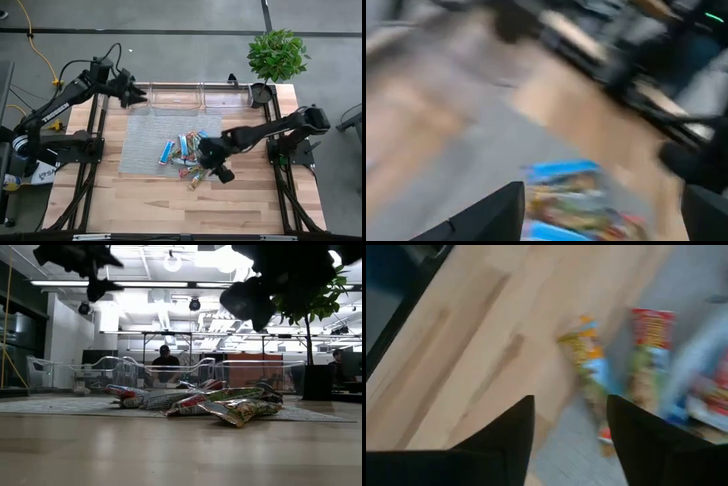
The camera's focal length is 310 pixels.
sideways alignment to the bars near (575, 230): 2 cm left
the bars near (575, 230) approach depth from the gripper tips: 26 cm
